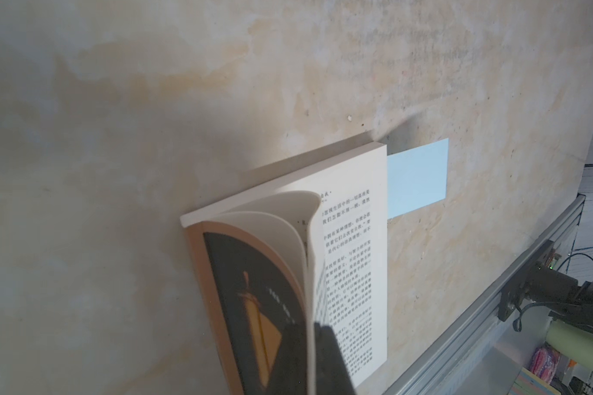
Operator: need to line the fingers up with the pale blue sticky note, which way, left or right? Use a full sentence.
Robot: To center on the pale blue sticky note, the arm must translate right.
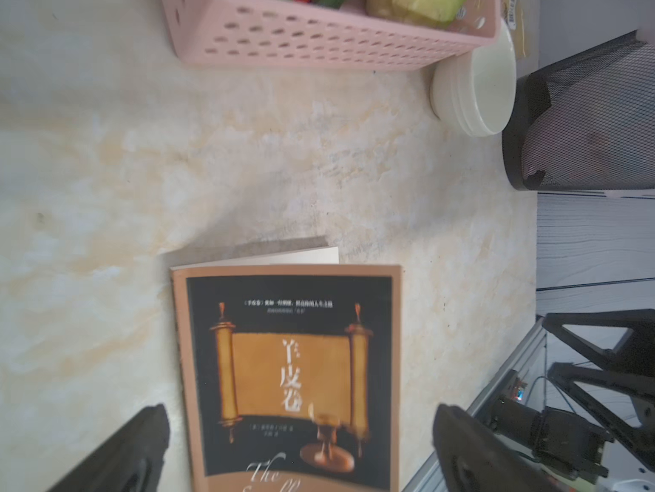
Operator: need to line the fingers up with the white bowl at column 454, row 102, which way, left or right? Use a full sentence.
Robot: To center on the white bowl, the arm must translate right.
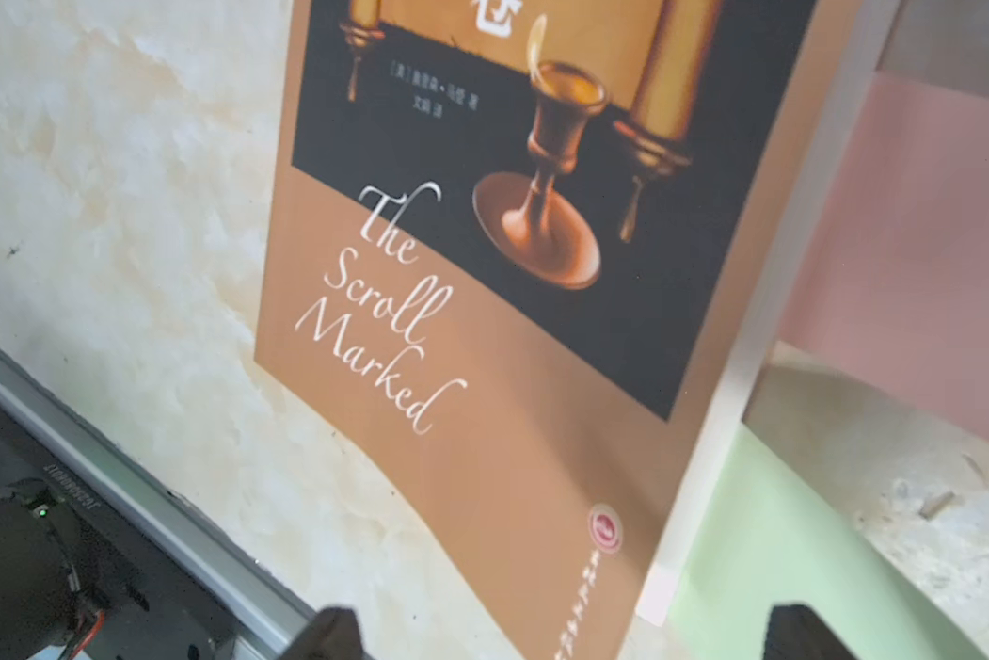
Operator: need to line the fingers up with the green sticky note, which way, left or right? Use a full sentence.
Robot: To center on the green sticky note, the arm must translate right.
